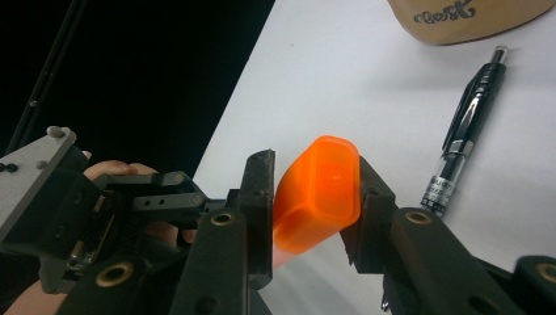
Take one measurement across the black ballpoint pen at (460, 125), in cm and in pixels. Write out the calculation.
Physical size ≈ 1.4 cm
Edges: (451, 122), (477, 133)
Apparent size = √((477 − 451)² + (133 − 122)²) = 28 px
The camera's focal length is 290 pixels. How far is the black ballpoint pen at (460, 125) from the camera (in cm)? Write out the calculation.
Distance = focal length × physical size / apparent size = 290 × 1.4 / 28 = 14.5 cm
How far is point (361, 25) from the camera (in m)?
0.271
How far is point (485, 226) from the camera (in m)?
0.130
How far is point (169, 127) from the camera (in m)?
1.025
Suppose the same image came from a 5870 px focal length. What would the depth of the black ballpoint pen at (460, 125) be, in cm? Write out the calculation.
Distance = focal length × physical size / apparent size = 5870 × 1.4 / 28 = 293.5 cm
